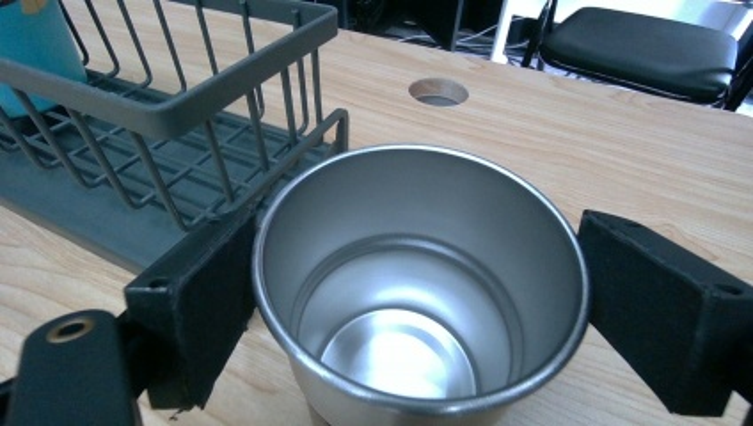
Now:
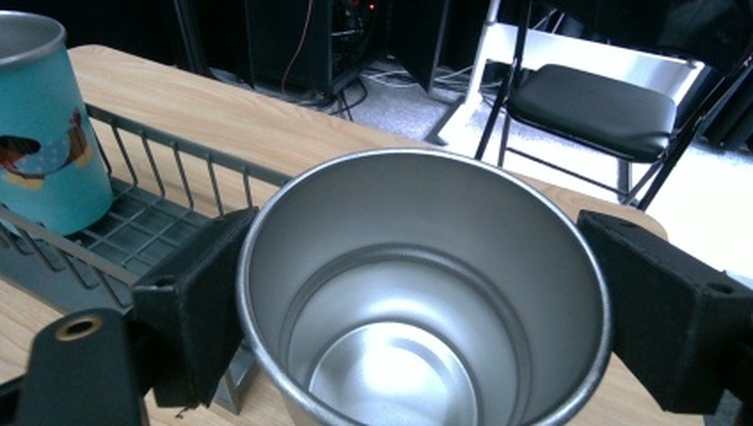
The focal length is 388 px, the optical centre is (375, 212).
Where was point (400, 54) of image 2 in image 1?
[419, 17]
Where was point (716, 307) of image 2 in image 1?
on the gripper
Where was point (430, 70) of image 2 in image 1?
[452, 32]
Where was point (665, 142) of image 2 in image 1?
[727, 79]
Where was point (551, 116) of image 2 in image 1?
[592, 57]
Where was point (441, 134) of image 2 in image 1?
hidden
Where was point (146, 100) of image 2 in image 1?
[143, 21]
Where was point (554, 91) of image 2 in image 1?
[594, 32]
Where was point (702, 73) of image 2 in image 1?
out of view
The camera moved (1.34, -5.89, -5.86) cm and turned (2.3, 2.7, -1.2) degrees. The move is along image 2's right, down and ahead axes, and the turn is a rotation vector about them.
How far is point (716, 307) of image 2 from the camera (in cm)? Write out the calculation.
Same point in image 1: it moves with the camera, so can't triangulate
Depth by eye ~ 5.9 cm
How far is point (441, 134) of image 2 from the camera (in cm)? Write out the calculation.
Same point in image 1: hidden, so can't triangulate
Depth by eye ~ 160.8 cm
